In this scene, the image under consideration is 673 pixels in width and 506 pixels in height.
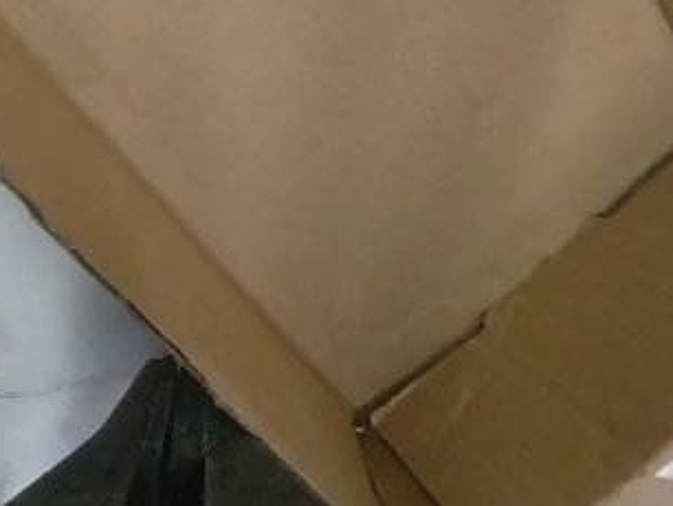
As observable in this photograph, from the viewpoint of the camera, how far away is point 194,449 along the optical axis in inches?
3.91

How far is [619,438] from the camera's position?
5.18 inches

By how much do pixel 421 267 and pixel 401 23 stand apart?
0.141 feet

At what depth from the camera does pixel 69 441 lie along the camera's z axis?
151 mm

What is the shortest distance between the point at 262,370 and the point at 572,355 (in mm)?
52

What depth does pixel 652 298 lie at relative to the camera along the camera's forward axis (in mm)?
147

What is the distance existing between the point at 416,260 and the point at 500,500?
4.4cm

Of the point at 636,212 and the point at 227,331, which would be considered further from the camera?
the point at 636,212

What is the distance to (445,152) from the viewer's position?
0.507ft

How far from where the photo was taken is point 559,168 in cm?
16.3

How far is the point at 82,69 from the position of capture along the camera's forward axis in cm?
13.0

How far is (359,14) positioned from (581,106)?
4.5 cm

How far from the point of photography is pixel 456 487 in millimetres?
144

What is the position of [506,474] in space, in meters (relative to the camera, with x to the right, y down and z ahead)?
(0.026, 0.035, 0.140)

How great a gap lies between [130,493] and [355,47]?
8.6 cm

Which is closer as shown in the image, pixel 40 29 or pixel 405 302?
pixel 40 29

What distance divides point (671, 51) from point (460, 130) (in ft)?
0.136

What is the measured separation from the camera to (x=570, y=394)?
14.3cm

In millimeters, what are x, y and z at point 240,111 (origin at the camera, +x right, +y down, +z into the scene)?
(-16, -23, 140)

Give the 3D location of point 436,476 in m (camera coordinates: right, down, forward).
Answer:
(0.016, 0.038, 0.148)
